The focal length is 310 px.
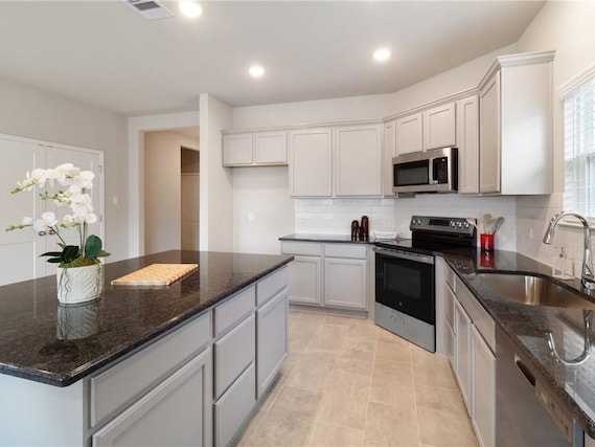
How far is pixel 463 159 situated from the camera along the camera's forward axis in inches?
110

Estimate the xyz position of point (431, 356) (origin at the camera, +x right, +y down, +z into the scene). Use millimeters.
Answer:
(1166, 1156, 2719)

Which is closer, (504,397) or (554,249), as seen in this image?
(504,397)

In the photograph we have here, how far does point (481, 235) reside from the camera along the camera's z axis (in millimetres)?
2864

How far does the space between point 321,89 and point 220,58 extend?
130cm

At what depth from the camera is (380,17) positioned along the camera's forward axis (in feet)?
7.72

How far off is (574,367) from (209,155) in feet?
12.8

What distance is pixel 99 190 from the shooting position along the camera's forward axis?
467 cm

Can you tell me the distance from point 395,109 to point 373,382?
309cm

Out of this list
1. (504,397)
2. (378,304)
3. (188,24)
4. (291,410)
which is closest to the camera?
(504,397)

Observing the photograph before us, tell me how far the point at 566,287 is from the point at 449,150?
1.61 m

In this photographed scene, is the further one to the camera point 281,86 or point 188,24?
point 281,86

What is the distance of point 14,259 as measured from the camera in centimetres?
362

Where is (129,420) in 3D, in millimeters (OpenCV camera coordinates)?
(-524, 612, 980)

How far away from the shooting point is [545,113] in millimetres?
2147

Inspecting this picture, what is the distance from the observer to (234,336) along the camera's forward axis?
5.38 feet

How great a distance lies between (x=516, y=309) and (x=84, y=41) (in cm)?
365

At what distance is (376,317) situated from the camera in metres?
3.43

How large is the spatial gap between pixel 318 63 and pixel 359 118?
43.7 inches

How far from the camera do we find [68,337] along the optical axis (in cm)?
98

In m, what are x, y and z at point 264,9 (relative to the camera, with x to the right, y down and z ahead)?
(-0.24, -1.55, 2.28)

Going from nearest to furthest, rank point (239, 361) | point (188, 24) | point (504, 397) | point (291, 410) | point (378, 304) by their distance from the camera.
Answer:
point (504, 397), point (239, 361), point (291, 410), point (188, 24), point (378, 304)

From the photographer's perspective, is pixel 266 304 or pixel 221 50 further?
pixel 221 50
